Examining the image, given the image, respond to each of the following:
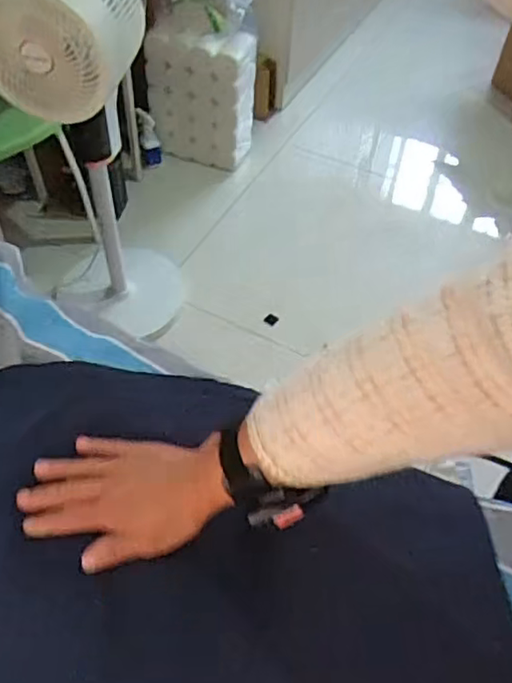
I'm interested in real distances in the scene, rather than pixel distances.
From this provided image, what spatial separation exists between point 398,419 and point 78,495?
29.6cm

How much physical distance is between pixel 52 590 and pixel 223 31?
157.8 cm

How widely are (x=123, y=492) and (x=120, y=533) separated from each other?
0.03m

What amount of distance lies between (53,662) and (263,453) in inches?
9.05

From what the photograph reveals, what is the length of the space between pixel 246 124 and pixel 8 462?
1.61m

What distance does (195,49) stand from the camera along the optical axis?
1.67m

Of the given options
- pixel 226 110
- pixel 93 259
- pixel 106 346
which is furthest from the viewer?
pixel 226 110

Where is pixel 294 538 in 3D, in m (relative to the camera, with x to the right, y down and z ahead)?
(0.033, 0.171, 0.552)

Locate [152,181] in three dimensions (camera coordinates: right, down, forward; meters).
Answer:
(-0.334, -0.517, 1.918)

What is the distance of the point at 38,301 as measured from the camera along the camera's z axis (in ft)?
2.23

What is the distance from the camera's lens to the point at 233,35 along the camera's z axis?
5.442 feet

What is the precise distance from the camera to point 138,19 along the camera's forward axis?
1.02 meters

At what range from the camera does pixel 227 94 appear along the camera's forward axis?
1770mm

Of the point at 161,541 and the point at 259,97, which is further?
the point at 259,97

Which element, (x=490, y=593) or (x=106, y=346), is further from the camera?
(x=106, y=346)

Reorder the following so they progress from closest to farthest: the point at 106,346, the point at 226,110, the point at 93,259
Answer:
1. the point at 106,346
2. the point at 93,259
3. the point at 226,110

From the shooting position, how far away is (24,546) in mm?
527

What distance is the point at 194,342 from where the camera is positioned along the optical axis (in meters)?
1.53

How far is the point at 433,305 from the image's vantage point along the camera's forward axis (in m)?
0.38

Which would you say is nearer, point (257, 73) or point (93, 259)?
point (93, 259)

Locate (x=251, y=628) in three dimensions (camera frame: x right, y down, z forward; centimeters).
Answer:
(-0.4, 23.4, 52.4)

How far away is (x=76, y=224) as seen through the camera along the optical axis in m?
1.77

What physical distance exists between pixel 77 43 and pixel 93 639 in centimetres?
81.6
